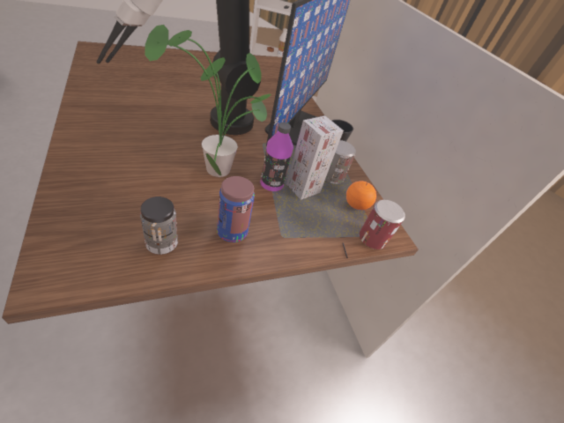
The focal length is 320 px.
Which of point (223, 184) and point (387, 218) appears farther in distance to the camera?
point (387, 218)

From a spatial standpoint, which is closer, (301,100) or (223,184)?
(223,184)

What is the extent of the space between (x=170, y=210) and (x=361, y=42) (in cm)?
119.3

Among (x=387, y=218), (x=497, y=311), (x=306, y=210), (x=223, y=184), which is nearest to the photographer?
(x=223, y=184)

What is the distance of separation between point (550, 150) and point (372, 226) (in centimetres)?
44.9

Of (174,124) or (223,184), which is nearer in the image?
(223,184)

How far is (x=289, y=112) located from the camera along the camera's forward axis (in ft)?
3.077

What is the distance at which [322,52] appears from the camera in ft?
3.337

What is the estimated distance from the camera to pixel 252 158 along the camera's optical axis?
0.963 m

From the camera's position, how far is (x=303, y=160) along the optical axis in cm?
81.1

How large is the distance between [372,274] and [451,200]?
562 mm

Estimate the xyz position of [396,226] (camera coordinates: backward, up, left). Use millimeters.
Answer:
(-739, -36, -265)

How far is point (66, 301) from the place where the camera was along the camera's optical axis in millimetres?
572

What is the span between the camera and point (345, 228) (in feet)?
2.729

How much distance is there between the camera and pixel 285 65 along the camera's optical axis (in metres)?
0.736

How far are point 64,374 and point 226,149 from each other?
1.194 metres

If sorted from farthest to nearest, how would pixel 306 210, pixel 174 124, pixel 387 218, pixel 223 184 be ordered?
1. pixel 174 124
2. pixel 306 210
3. pixel 387 218
4. pixel 223 184

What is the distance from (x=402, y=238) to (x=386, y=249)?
7.3 cm

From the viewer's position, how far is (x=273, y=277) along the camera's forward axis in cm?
71.1

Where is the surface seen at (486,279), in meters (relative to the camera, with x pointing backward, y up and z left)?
(-2.082, -0.447, -1.335)

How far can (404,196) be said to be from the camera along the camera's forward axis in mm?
1216

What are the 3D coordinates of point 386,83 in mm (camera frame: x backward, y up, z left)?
(-1252, 504, -411)

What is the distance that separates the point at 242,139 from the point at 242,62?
22.9 centimetres
